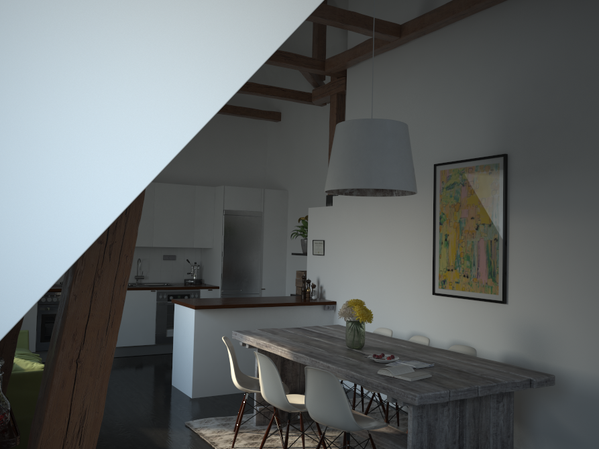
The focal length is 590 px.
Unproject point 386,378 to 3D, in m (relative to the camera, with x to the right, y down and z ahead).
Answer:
(0.51, 0.90, 3.46)

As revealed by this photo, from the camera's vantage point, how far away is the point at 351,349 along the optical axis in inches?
174

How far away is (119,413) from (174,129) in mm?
4709

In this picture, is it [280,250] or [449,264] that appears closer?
[449,264]

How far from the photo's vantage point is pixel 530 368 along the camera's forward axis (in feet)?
14.6

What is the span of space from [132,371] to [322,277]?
2501 millimetres

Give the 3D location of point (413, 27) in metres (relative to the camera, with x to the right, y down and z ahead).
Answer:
(1.03, -1.78, 5.37)

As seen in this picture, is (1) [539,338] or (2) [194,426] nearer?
(1) [539,338]

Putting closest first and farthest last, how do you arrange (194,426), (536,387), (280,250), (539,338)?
(536,387) → (539,338) → (194,426) → (280,250)

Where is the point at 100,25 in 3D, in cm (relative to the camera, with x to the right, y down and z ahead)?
(-38, -38, 113)

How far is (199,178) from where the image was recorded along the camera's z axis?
916 centimetres

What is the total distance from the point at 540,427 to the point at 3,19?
443 cm

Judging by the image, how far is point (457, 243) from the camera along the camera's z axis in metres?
5.11

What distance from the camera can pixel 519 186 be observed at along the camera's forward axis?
4.60m

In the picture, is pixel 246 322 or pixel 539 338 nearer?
pixel 539 338

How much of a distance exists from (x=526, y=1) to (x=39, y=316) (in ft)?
20.7

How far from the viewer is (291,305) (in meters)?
6.41

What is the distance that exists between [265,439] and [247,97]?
6468 millimetres

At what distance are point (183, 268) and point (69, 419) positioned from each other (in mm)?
7497

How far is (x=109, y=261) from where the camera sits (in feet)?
5.46

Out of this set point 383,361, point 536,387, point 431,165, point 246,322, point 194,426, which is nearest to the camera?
point 536,387

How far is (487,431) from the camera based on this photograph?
3.66m

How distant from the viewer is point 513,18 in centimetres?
471
